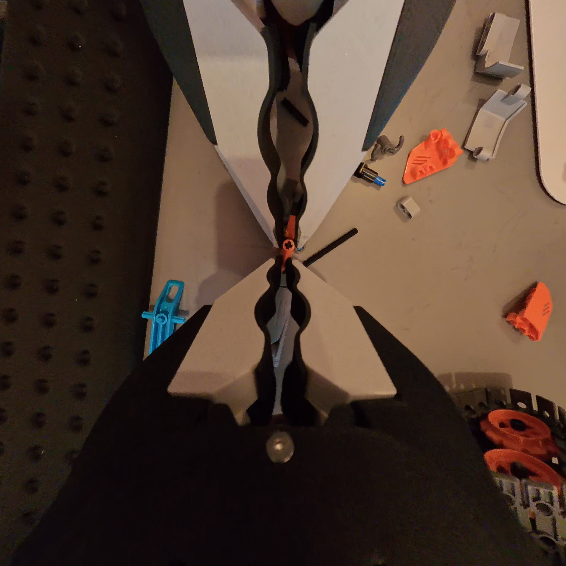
In this image, the depth of the spot at pixel column 332, row 35 is roughly 7 centimetres.
The depth of the spot at pixel column 405, row 8 is 7 centimetres.
The spot at pixel column 233, row 149 and the spot at pixel column 403, row 151 differ in depth, and the closer of them is the spot at pixel column 233, row 149.
The depth at the spot at pixel column 565, row 260 is 19 centimetres.
Looking at the spot at pixel column 553, row 377 and the spot at pixel column 136, row 294, the camera sits closer to the spot at pixel column 136, row 294.
